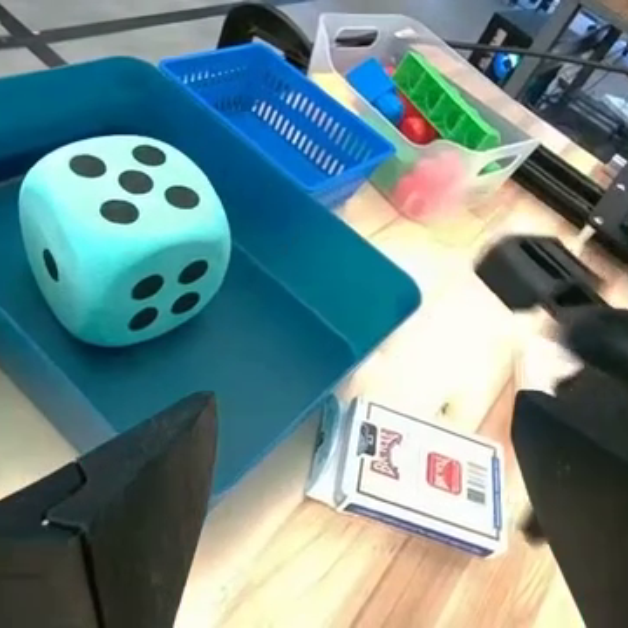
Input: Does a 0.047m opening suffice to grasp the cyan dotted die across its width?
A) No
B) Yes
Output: A)
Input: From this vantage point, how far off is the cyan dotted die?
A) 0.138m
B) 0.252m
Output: B)
